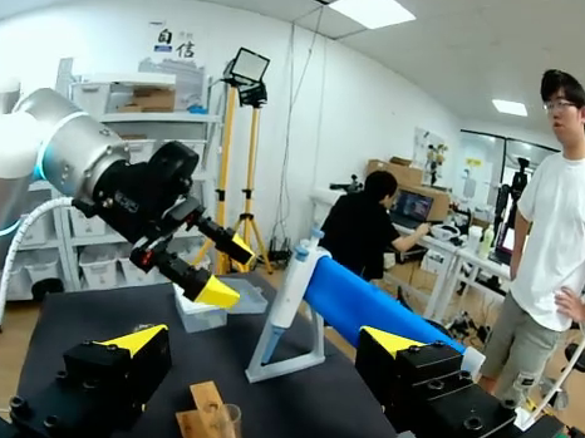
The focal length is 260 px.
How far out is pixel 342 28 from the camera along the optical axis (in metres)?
2.33

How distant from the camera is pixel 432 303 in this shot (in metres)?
1.59

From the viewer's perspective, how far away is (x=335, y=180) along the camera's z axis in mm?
3164

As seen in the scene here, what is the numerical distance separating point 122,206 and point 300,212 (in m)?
2.77

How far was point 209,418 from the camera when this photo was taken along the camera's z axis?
0.25 metres

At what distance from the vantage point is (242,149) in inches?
93.91

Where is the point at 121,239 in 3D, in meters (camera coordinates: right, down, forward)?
(-1.178, 0.124, 1.553)

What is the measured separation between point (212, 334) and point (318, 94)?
2.79 metres

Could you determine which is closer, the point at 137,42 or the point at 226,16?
the point at 137,42

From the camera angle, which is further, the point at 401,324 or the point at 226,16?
the point at 226,16

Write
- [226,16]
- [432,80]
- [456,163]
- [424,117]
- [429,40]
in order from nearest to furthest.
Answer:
[226,16] < [429,40] < [432,80] < [424,117] < [456,163]

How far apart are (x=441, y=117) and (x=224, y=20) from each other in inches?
164.65

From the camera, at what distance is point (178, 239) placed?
2047mm

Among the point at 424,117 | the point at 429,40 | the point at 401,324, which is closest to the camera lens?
the point at 401,324

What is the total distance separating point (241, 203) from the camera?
2512 mm

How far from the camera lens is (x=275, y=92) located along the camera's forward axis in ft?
8.01

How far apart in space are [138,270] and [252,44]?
2.30m

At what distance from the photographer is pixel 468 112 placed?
420.9 cm

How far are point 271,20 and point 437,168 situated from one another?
3.85 meters

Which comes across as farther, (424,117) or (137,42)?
(424,117)

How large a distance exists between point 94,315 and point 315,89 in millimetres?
2876

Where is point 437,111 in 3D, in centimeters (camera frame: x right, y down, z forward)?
(275.2, -204.0, 414.7)

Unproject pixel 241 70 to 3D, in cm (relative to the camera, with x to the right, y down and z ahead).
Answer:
(-30.7, -97.6, 152.1)
